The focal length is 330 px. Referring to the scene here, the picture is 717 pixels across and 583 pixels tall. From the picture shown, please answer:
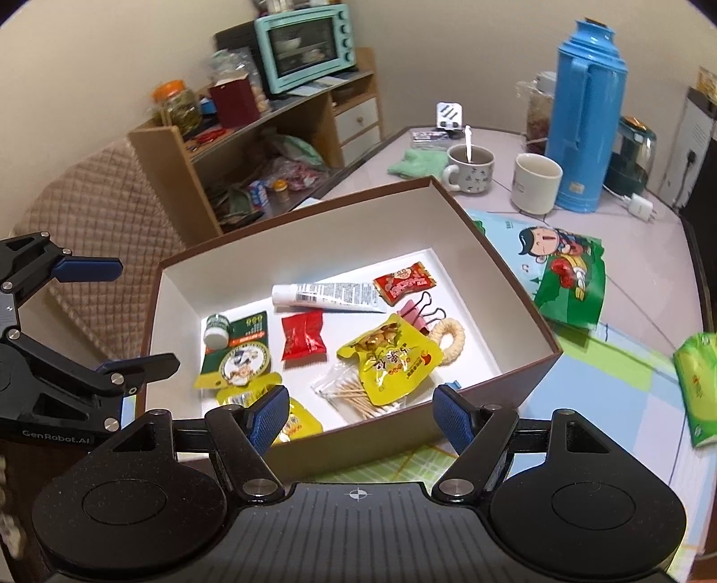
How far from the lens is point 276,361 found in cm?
37.6

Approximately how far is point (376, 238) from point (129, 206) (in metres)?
0.779

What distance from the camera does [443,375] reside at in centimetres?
33.5

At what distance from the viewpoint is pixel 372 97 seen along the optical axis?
1.196 meters

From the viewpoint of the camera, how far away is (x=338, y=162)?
4.018 feet

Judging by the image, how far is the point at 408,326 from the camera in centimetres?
33.8

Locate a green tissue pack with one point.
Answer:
(699, 381)

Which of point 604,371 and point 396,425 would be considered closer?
point 396,425

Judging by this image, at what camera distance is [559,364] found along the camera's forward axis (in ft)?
1.078

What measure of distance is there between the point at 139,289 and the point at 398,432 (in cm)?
94.1

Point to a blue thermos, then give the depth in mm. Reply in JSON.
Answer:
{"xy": [583, 121], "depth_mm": 372}

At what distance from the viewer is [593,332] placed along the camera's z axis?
34.4 cm

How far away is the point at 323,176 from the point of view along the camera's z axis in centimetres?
119.9

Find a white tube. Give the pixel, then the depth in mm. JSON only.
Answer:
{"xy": [327, 296], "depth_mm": 399}

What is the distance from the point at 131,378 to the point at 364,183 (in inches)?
21.96

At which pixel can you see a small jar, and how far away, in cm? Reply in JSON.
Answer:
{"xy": [217, 333], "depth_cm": 37.4}

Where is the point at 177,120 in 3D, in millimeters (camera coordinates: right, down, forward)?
(-561, -592, 811)

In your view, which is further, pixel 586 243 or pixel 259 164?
pixel 259 164

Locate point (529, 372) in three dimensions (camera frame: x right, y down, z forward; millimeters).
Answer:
(127, 46, 220)

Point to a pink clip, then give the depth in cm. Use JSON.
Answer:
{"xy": [421, 310], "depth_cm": 38.3}

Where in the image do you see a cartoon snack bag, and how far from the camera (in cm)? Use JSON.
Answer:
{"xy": [565, 274], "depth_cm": 32.6}

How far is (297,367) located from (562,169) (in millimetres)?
528

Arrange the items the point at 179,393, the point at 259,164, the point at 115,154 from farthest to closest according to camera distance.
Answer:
1. the point at 259,164
2. the point at 115,154
3. the point at 179,393
